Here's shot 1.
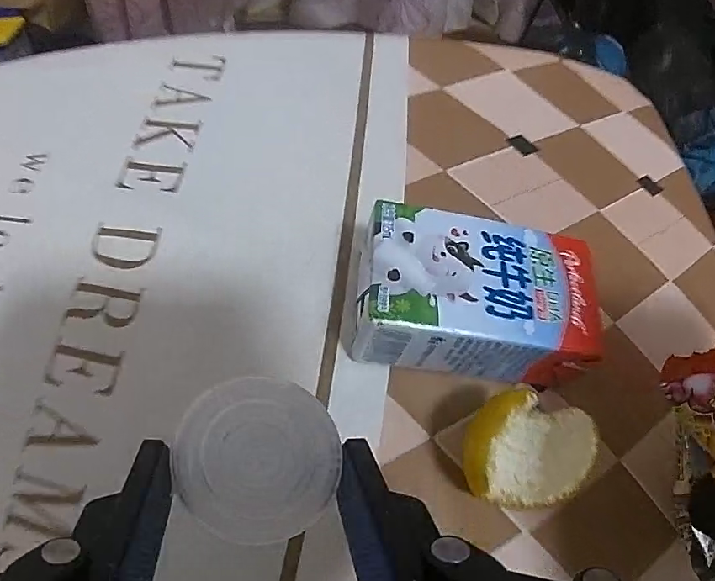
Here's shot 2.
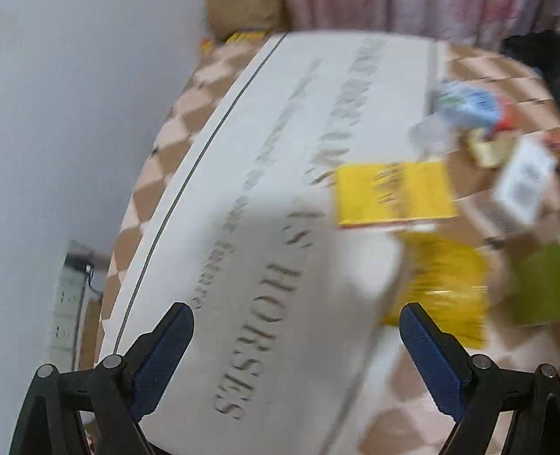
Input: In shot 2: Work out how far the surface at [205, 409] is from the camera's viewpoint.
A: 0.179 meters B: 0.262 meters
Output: A
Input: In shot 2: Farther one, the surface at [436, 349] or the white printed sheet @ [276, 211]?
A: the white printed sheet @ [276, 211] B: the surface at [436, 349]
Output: A
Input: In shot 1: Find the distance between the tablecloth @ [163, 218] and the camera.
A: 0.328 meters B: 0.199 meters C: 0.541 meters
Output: B
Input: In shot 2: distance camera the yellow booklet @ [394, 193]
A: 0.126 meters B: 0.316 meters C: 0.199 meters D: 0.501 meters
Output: C
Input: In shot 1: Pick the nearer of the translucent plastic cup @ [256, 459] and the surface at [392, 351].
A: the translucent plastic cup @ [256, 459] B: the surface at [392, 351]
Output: A
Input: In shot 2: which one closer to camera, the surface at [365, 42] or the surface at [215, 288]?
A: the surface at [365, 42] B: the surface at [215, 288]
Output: B
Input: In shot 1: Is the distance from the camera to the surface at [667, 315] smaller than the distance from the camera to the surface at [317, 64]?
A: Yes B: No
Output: A
